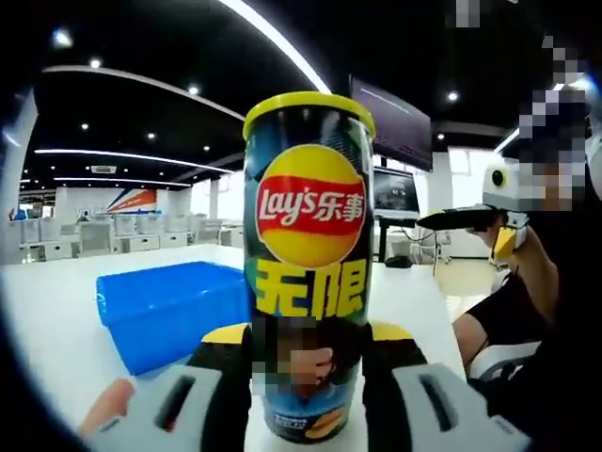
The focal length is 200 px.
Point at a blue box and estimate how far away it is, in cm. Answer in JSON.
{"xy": [157, 313], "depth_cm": 13.4}
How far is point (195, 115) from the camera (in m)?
2.802
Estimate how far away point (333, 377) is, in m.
0.067
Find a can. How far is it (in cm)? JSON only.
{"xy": [308, 159], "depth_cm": 6.2}
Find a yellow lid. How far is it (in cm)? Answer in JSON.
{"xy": [304, 98], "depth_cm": 6.2}
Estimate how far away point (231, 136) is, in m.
3.877
